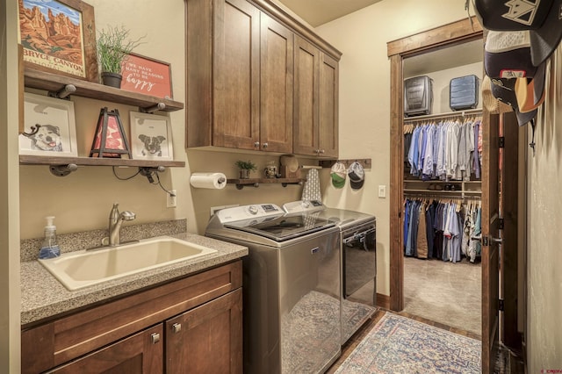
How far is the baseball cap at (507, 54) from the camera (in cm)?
65.9
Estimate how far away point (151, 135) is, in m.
1.75
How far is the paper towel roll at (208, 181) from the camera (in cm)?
190.2
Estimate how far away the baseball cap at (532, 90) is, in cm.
70.8
